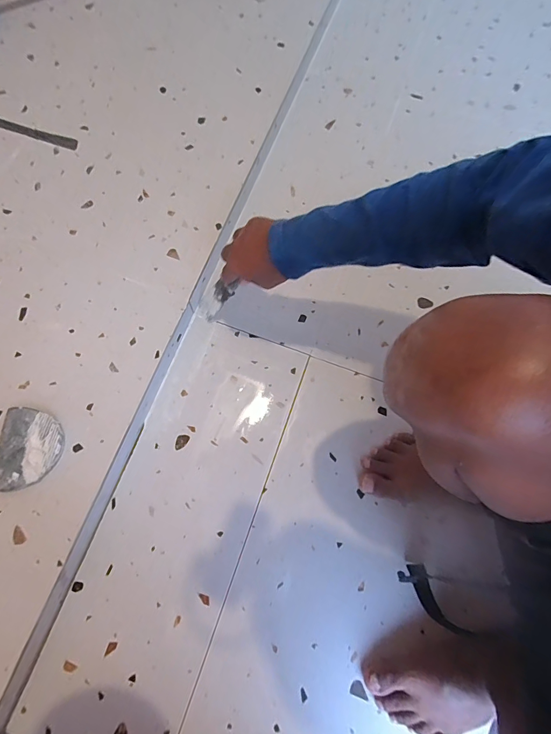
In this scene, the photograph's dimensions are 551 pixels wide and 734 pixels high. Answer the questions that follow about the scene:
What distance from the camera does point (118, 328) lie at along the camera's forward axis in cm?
54.6

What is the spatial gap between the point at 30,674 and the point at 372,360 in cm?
64.5

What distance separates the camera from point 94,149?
2.131 ft

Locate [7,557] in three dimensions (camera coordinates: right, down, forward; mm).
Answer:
(-344, 243, 454)

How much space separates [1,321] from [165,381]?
0.880 ft

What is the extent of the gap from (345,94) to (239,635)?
1020 millimetres

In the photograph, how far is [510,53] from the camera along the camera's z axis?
871mm

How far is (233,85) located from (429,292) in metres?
0.554

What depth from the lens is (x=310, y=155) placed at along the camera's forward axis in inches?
29.27

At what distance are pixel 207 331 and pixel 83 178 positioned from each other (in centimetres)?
36.1

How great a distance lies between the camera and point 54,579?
454mm

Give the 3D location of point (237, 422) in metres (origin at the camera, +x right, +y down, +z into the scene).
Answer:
(-0.062, 0.087, 0.578)

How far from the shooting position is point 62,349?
0.532 metres

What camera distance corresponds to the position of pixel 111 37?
74.8 centimetres

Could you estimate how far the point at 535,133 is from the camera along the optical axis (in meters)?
0.832

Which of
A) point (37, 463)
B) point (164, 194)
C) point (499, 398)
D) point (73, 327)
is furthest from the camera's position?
point (164, 194)

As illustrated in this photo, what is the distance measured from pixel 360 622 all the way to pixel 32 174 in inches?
34.98

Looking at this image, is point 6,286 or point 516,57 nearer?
point 6,286

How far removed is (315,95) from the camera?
0.784 m

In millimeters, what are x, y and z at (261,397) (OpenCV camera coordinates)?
(-26, 47, 593)

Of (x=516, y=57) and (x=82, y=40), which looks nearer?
(x=82, y=40)

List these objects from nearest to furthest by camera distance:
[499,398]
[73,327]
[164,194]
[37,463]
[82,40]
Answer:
[499,398] → [37,463] → [73,327] → [164,194] → [82,40]

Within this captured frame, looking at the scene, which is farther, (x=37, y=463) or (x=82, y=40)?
(x=82, y=40)
